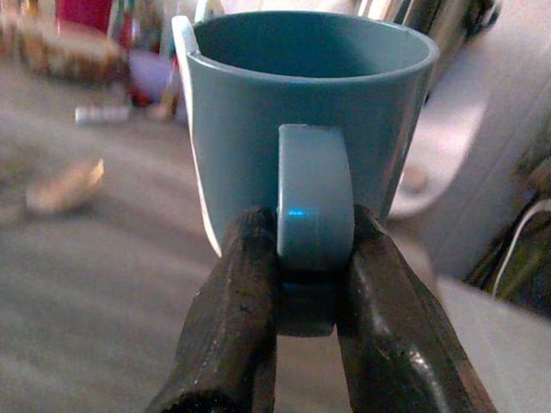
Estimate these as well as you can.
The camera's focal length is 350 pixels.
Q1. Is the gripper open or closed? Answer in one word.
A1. Closed

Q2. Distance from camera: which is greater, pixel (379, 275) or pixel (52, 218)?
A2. Pixel (52, 218).

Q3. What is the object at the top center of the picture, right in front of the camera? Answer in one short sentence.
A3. It is a blue mug.

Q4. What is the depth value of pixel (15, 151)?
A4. ~32.2 cm.

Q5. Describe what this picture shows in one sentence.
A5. A dark two-fingered gripper holds a blue mug by its handle above a grayish surface, with blurry objects in the background.

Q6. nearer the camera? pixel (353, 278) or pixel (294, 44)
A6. Pixel (353, 278).

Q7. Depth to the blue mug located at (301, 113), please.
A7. ~8.4 cm.

